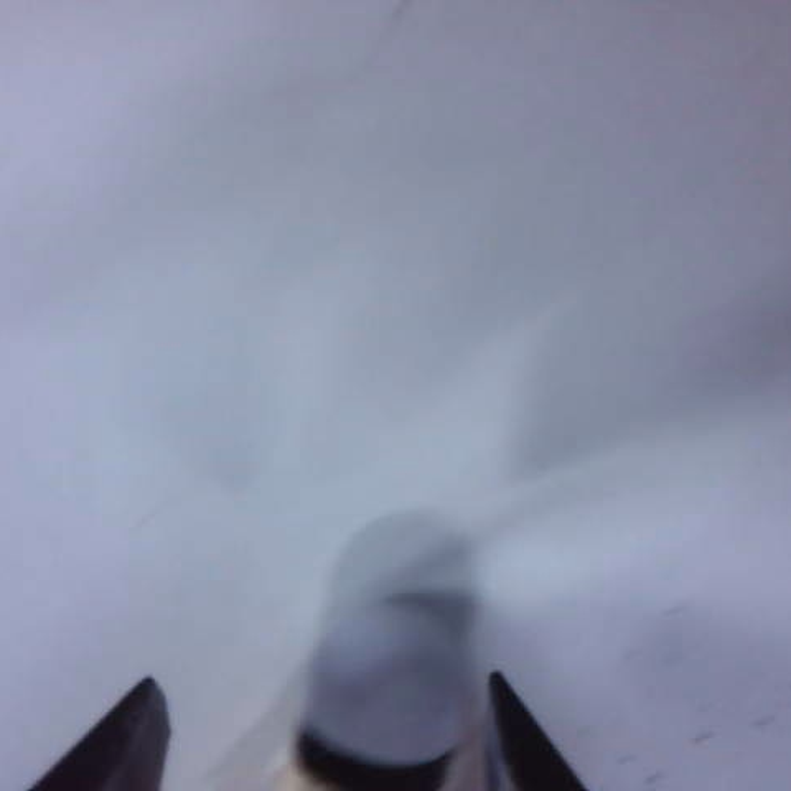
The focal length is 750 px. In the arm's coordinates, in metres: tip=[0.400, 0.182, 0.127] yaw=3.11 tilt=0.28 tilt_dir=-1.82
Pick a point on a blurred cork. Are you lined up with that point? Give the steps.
Blurred cork: at (389, 661)
Spot straight below the gripper: (341, 536)
Offset right in the image ≈ 0.009 m
Offset up in the image ≈ -0.028 m
Image right, in the arm's axes = (cos(yaw), sin(yaw)) = (cos(3.11), sin(3.11)) = (-1.000, 0.032)
Image up, in the arm's axes = (-sin(yaw), cos(yaw)) = (-0.032, -1.000)
Move = offset right × image right + offset up × image up = 0.009 × (-1.000, 0.032) + (-0.028) × (-0.032, -1.000) = (-0.008, 0.028) m
Goal = tip + move = (0.400, 0.182) + (-0.008, 0.028) = (0.392, 0.210) m
Length of the move = √((-0.008)² + 0.028²) = 0.029 m
Lined up (within 0.02 m)? 0.029 ≥ 0.02, so no
